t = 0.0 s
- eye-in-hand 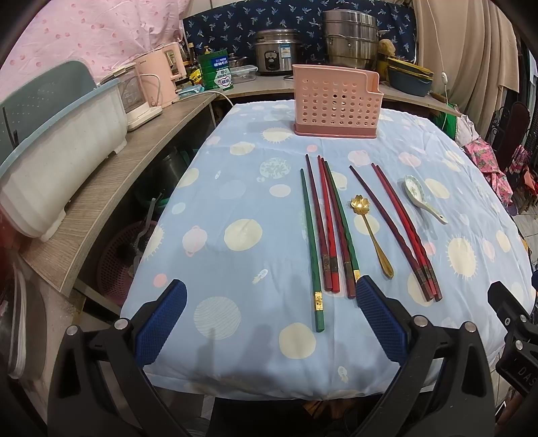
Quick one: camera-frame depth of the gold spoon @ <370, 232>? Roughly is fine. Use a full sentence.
The range from the camera to the gold spoon @ <370, 232> is 234 millimeters.
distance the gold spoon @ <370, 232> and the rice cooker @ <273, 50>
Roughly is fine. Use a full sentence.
The estimated distance from the rice cooker @ <273, 50> to the gold spoon @ <370, 232> is 968 millimeters.
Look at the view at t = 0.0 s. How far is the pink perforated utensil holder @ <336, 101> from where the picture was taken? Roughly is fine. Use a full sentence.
From the lens, the pink perforated utensil holder @ <336, 101> is about 336 millimeters away.
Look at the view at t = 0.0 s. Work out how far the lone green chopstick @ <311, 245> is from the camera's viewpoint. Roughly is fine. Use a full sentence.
Measured from the camera, the lone green chopstick @ <311, 245> is 228 millimeters away.
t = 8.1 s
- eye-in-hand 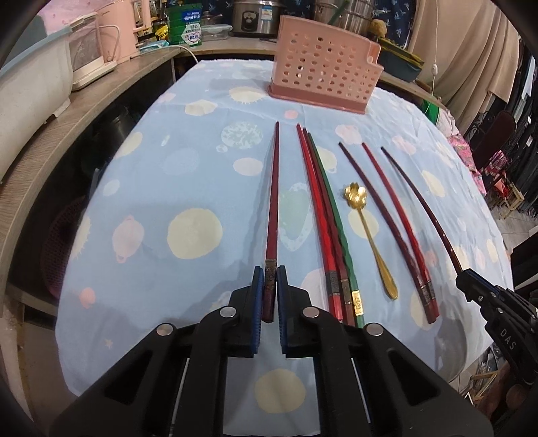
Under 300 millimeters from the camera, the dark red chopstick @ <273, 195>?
yes
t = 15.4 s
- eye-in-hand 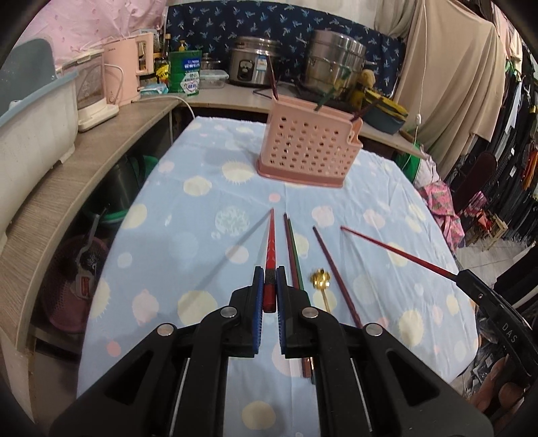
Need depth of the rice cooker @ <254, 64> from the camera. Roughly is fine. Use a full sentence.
The estimated depth of the rice cooker @ <254, 64> from the camera is 738 millimeters.
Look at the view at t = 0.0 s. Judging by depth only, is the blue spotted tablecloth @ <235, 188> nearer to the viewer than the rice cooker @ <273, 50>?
yes
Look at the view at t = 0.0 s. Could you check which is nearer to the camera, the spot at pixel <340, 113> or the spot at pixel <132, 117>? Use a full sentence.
Comparing the spot at pixel <340, 113> and the spot at pixel <132, 117>, the smaller distance from the camera belongs to the spot at pixel <340, 113>.
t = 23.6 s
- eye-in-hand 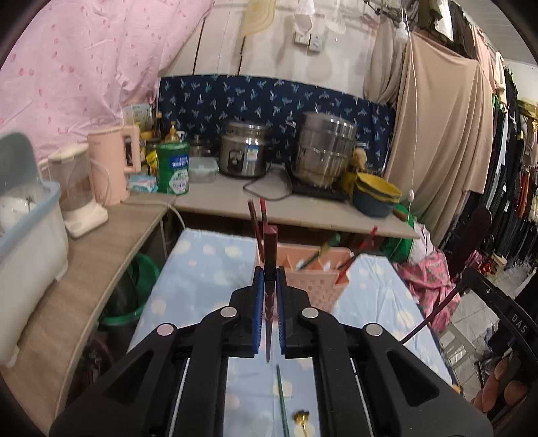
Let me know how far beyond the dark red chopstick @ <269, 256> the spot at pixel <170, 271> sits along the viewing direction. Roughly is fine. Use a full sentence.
Compared with the dark red chopstick @ <269, 256>, the spot at pixel <170, 271> is farther from the lens by 309 millimeters.
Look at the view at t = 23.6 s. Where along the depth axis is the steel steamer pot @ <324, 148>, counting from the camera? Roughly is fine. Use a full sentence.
The camera sees the steel steamer pot @ <324, 148> at a depth of 809 millimeters.
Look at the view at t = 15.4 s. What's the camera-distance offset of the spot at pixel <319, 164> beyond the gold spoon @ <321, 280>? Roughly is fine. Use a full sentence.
The spot at pixel <319, 164> is farther from the camera than the gold spoon @ <321, 280> by 120 millimeters.
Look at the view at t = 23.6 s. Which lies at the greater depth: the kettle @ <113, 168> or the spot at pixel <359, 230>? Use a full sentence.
Of the kettle @ <113, 168> and the spot at pixel <359, 230>, the one sitting further away is the spot at pixel <359, 230>.
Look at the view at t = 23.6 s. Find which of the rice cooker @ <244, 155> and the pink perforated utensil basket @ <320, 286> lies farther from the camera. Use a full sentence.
Depth comparison of the rice cooker @ <244, 155> and the pink perforated utensil basket @ <320, 286>: the farther is the rice cooker.
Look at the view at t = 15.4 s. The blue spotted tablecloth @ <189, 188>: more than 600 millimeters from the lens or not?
no
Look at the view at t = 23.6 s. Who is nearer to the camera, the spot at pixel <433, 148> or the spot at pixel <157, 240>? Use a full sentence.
The nearer to the camera, of the spot at pixel <433, 148> and the spot at pixel <157, 240>, is the spot at pixel <157, 240>.
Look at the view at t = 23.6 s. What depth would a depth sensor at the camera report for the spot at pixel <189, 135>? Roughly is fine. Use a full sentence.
The range from the camera to the spot at pixel <189, 135> is 1134 millimeters.
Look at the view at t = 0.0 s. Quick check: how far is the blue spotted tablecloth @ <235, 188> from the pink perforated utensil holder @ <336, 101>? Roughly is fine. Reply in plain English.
Straight-line distance, the blue spotted tablecloth @ <235, 188> to the pink perforated utensil holder @ <336, 101>: 256 millimeters.
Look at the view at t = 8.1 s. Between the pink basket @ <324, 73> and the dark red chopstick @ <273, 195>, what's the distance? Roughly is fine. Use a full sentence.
The straight-line distance between the pink basket @ <324, 73> and the dark red chopstick @ <273, 195> is 238 millimeters.
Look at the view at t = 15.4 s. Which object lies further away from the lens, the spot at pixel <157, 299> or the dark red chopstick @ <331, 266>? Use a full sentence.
Given the spot at pixel <157, 299> and the dark red chopstick @ <331, 266>, the farther one from the lens is the dark red chopstick @ <331, 266>.
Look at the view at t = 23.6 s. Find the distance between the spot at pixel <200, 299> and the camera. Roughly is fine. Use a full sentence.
The spot at pixel <200, 299> has a depth from the camera of 380 millimeters.
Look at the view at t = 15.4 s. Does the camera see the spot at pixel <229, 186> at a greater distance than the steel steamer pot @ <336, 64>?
no
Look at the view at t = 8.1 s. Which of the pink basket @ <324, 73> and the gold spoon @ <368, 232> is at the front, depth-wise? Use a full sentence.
Of the pink basket @ <324, 73> and the gold spoon @ <368, 232>, the camera is closer to the gold spoon.
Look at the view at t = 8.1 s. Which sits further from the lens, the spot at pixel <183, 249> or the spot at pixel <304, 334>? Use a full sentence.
Of the two, the spot at pixel <304, 334> and the spot at pixel <183, 249>, the farther is the spot at pixel <183, 249>.
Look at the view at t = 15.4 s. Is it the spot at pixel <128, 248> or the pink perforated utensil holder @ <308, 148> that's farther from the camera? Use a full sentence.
Checking the spot at pixel <128, 248> against the pink perforated utensil holder @ <308, 148>, the farther from the camera turns out to be the pink perforated utensil holder @ <308, 148>.
